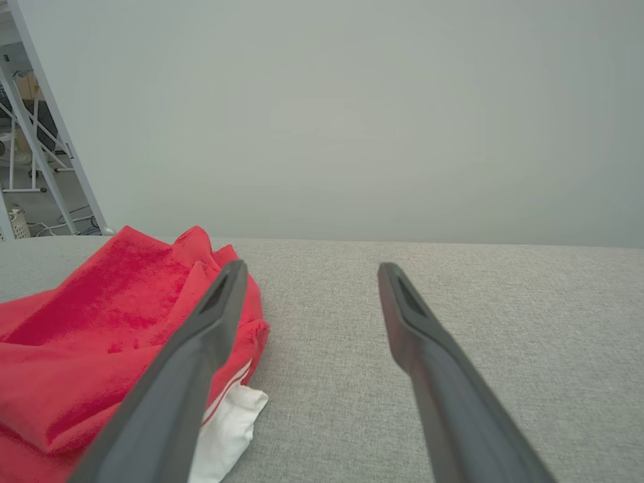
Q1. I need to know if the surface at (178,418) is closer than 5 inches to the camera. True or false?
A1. true

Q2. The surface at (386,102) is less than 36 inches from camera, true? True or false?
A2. true

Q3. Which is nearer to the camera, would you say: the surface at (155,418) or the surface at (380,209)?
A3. the surface at (155,418)

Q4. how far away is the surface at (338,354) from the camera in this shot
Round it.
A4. It's about 10 inches away.

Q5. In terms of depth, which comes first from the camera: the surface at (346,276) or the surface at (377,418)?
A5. It's the surface at (377,418).

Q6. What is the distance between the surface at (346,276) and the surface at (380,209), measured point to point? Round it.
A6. Roughly 13 inches in a straight line.

